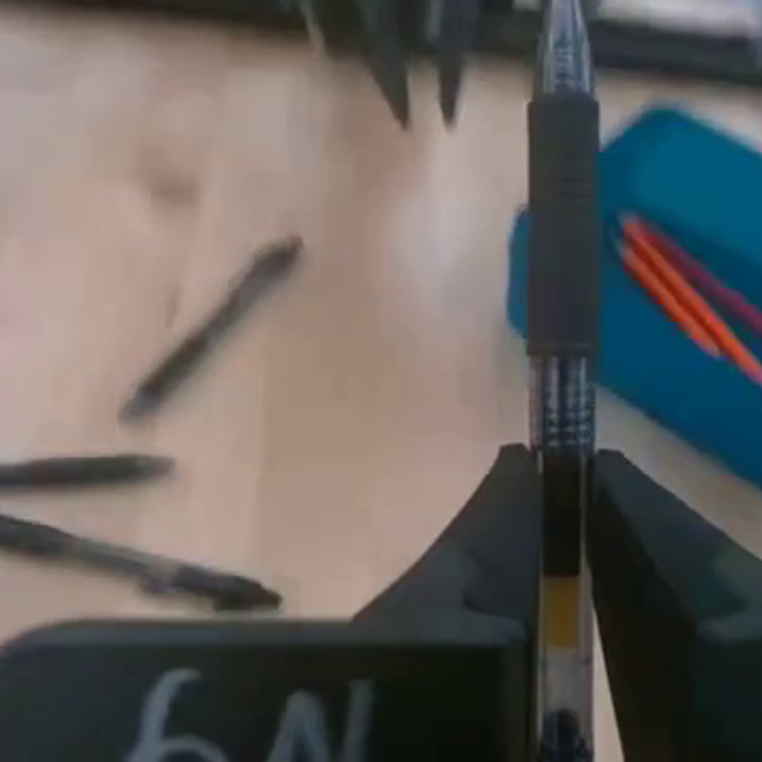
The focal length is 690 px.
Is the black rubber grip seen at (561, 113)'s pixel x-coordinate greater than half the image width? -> yes
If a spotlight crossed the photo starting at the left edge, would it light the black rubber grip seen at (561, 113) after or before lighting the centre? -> after
